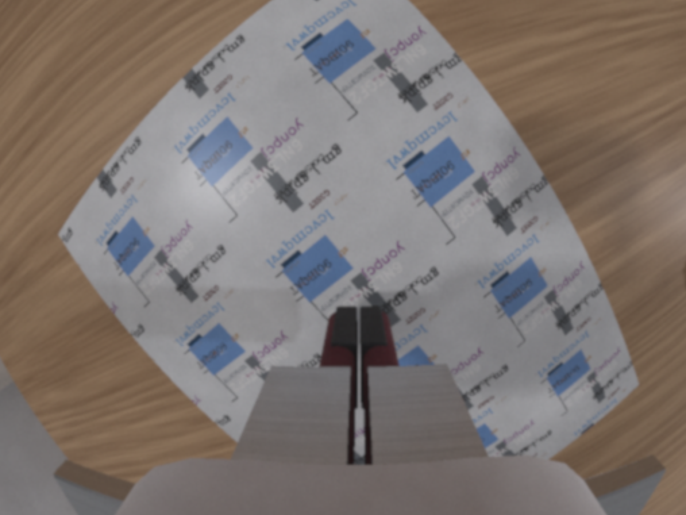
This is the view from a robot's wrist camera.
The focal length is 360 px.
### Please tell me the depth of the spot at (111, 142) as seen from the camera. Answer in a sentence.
It's 14.2 centimetres away.

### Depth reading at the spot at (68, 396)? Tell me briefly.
Estimated at 18.1 centimetres.

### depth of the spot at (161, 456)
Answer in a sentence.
The camera is 18.7 centimetres from the spot at (161, 456).

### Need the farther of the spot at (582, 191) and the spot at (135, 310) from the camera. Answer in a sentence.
It's the spot at (135, 310).

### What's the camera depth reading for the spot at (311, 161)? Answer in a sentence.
That's 14.2 centimetres.

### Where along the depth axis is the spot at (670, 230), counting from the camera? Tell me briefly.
14.2 centimetres from the camera.

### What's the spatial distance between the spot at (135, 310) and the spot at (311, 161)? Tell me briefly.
Close to 11.7 centimetres.

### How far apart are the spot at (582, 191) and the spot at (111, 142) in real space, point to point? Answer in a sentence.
It comes to 22.8 centimetres.

